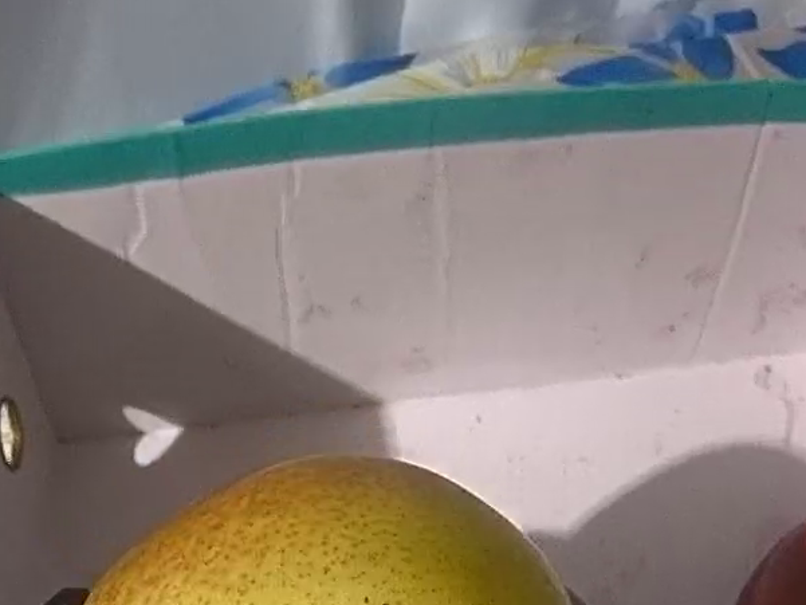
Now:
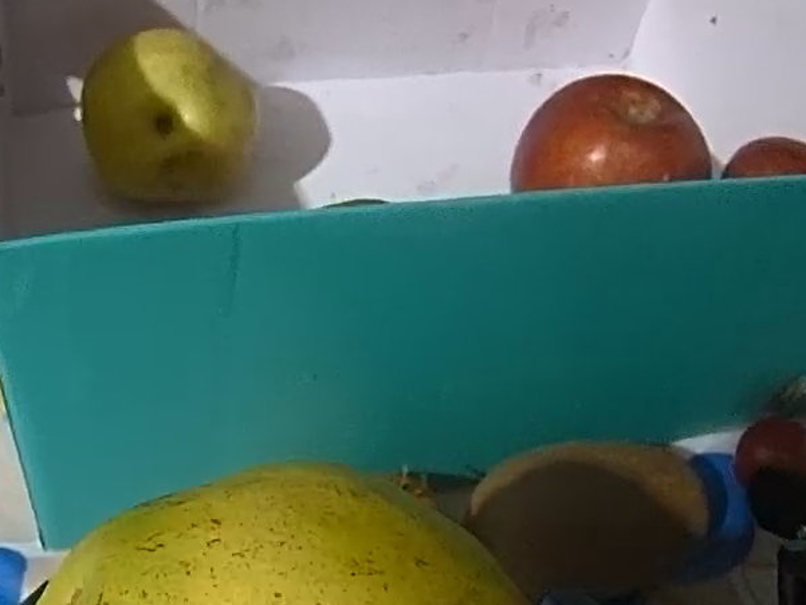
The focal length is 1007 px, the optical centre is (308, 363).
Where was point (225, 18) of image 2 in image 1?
[332, 329]
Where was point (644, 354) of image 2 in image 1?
out of view
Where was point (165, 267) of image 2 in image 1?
out of view
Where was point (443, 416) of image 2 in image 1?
out of view
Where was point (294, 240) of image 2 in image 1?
out of view
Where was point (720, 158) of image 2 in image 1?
out of view
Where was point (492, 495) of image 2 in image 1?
out of view
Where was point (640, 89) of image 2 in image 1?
out of view
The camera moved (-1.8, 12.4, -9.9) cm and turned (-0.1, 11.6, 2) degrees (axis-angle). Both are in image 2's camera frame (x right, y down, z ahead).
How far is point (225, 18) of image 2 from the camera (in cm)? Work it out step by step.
Same point in image 1: (332, 329)
Lens distortion: too large to triangulate
Depth by eye ≈ 37.0 cm
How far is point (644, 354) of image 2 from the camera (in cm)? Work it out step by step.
Same point in image 1: out of view, so can't triangulate
Depth by eye ≈ 24.8 cm
